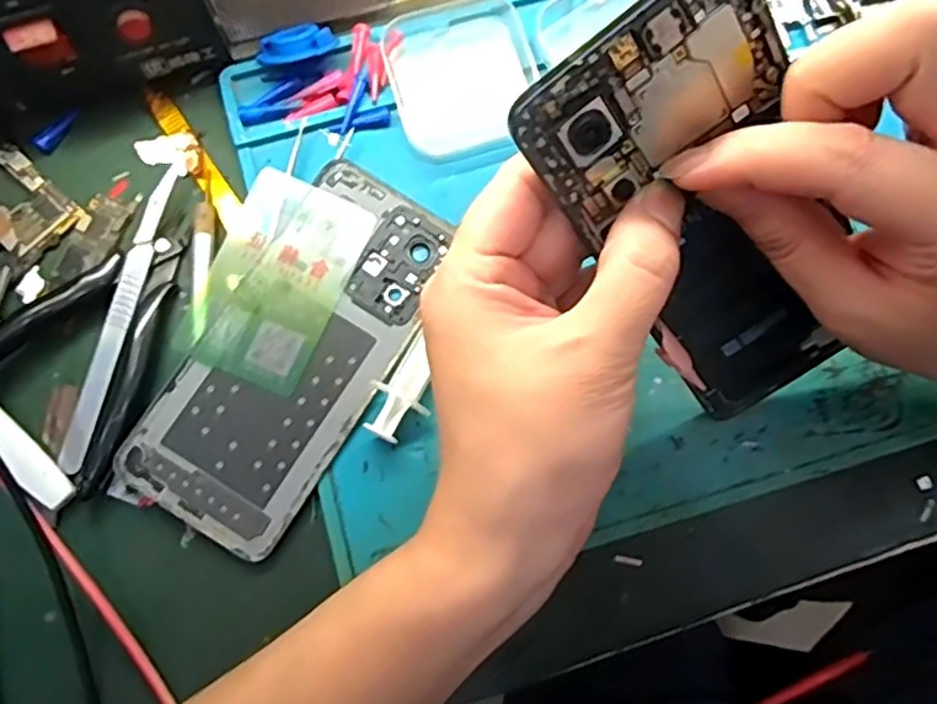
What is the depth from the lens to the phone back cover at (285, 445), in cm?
29.0
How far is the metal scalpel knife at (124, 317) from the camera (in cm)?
29.7
